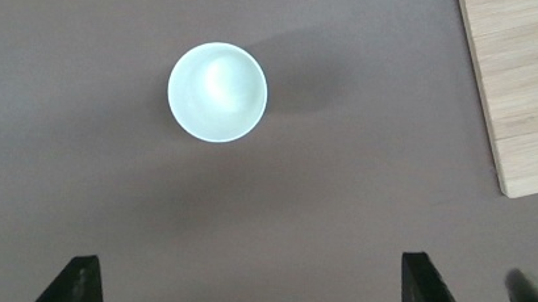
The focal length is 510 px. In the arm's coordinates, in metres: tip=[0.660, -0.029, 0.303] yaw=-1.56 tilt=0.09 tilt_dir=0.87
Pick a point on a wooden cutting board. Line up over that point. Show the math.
Wooden cutting board: pixel (518, 116)
Where the gripper would land: (292, 123)
Error right in the image ≈ 0.197 m
Error up in the image ≈ 0.008 m
Image right, in the arm's axes = (cos(yaw), sin(yaw)) = (cos(-1.56), sin(-1.56)) = (0.011, -1.000)
Image up, in the arm's axes = (-sin(yaw), cos(yaw)) = (1.000, 0.011)
Move = error right * image right + error up * image up = 0.197 * (0.011, -1.000) + 0.008 * (1.000, 0.011) = (0.010, -0.197) m
Target = tip + move = (0.660, -0.029) + (0.010, -0.197) = (0.670, -0.226) m
Length of the move = sqrt(0.010^2 + (-0.197)^2) = 0.197 m
Lined up to begin with (within 0.02 m)? 0.197 >= 0.02, so no
